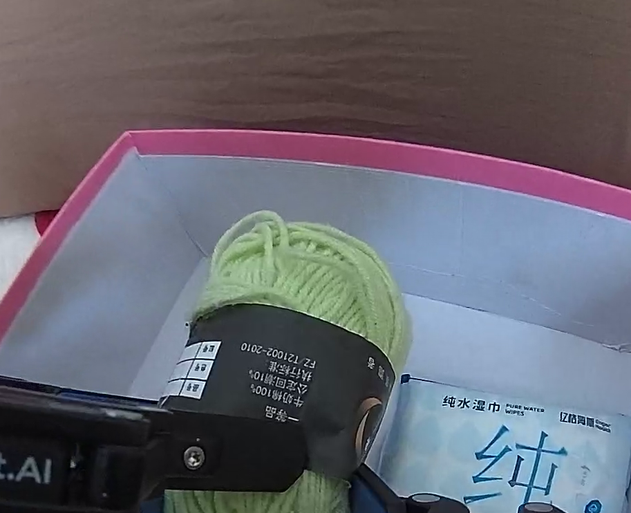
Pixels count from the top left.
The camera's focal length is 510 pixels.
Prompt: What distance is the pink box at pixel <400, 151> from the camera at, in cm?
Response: About 20.9 cm.

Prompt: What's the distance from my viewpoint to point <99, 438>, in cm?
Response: 6.8 cm, roughly.

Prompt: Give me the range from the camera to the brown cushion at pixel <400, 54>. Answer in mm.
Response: Somewhere near 214 mm.

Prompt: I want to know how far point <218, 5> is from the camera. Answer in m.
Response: I'd say 0.242 m.

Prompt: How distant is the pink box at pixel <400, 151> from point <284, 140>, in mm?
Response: Estimated: 53 mm.

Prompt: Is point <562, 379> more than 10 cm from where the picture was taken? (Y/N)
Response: Y

